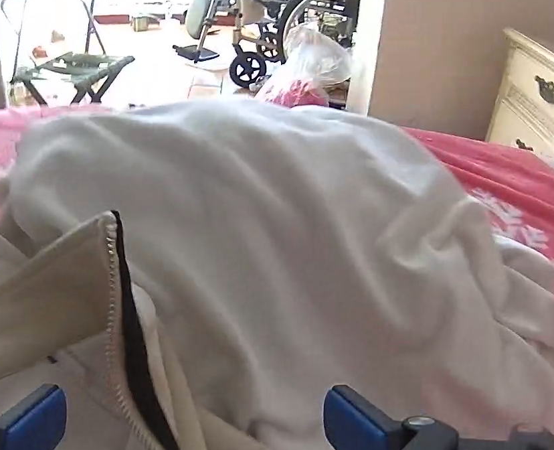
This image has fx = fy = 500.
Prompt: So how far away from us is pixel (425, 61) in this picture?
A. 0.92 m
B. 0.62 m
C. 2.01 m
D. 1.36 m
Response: D. 1.36 m

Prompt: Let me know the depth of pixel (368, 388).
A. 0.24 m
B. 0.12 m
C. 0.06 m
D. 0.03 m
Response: A. 0.24 m

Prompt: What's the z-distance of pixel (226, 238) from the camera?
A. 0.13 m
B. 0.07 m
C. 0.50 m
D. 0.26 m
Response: D. 0.26 m

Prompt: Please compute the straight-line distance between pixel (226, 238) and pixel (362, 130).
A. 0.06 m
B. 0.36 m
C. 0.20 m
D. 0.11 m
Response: D. 0.11 m

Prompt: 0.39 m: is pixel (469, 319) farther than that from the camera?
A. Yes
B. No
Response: B. No

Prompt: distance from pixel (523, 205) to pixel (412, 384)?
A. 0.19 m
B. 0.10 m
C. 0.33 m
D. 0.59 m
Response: C. 0.33 m

